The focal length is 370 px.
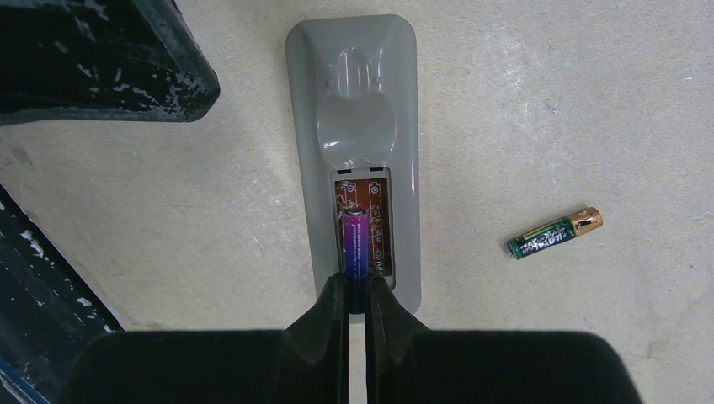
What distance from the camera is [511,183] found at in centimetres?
16.9

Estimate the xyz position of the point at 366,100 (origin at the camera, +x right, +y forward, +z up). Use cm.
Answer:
(0.1, 13.2, 3.8)

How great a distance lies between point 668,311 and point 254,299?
8.78 inches

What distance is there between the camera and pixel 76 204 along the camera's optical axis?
0.549 feet

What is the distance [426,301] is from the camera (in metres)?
0.191

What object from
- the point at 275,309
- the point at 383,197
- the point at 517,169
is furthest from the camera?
the point at 275,309

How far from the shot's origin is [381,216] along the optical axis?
15.0 centimetres

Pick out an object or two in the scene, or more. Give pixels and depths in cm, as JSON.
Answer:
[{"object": "remote control", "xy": [362, 118], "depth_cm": 13.4}, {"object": "purple battery", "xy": [354, 244], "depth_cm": 13.6}]

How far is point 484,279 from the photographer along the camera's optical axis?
187 mm

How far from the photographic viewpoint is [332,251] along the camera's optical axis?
0.513 feet

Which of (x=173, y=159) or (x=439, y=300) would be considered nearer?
(x=173, y=159)

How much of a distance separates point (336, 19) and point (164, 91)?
84 mm

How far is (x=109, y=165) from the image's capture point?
0.161m

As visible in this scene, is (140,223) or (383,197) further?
(140,223)

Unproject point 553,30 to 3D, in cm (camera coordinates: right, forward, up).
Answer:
(7.7, 14.7, 7.2)

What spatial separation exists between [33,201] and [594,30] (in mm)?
256

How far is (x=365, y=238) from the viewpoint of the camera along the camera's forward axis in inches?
5.44
